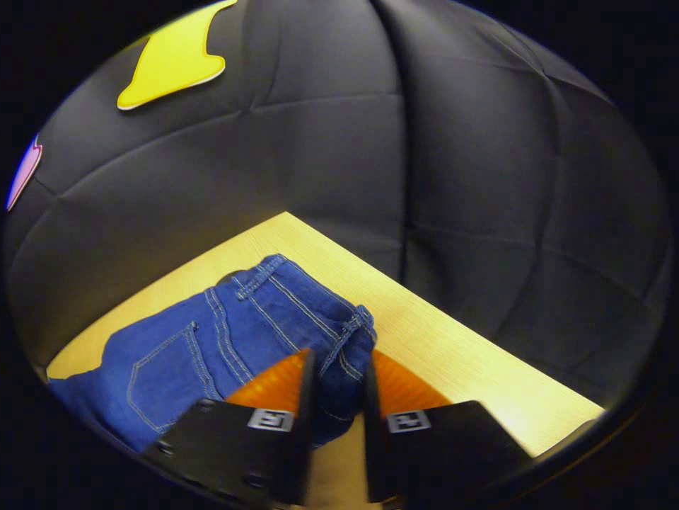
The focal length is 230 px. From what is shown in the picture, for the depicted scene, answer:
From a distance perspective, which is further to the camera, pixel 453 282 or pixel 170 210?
pixel 453 282

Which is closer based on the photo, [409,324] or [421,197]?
[409,324]

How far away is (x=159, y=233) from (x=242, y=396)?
0.358 metres

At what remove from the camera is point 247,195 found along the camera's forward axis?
0.361 m

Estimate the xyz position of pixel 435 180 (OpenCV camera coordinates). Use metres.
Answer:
(0.176, -0.154, 0.368)

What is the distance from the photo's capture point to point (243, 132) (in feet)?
0.950

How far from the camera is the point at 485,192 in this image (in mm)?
317

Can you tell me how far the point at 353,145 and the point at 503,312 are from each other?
0.490m

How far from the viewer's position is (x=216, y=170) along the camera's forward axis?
0.303m

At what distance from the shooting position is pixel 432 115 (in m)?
0.298

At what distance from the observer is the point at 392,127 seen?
0.365 meters

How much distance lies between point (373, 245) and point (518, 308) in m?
0.359

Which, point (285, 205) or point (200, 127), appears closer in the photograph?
point (200, 127)

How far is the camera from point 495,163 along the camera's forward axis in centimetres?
28.1

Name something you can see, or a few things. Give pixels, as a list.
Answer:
- jeans (194, 354)

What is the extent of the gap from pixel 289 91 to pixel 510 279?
1.818 ft

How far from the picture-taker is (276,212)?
40.6 centimetres

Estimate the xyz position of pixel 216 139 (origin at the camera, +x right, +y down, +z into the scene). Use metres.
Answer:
(-0.188, -0.207, 0.271)
